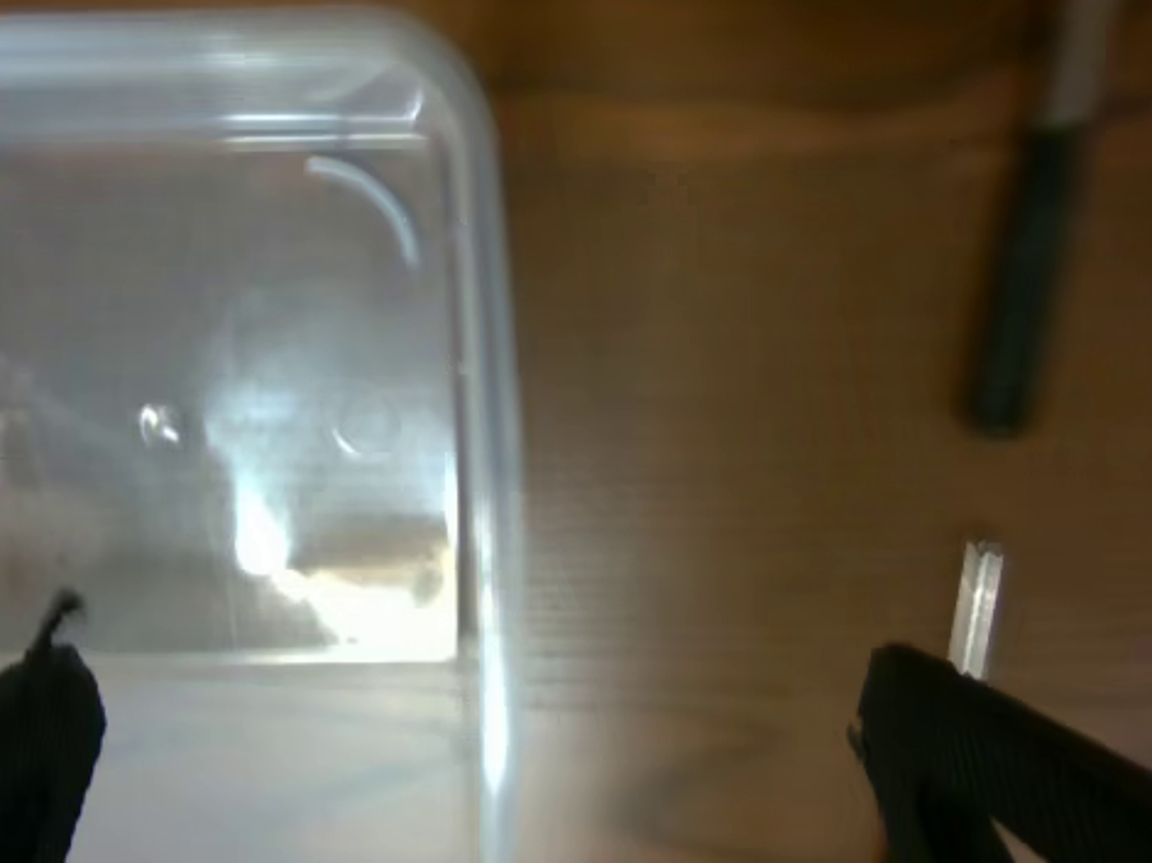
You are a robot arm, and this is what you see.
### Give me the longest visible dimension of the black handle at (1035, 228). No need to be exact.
Roughly 81 millimetres.

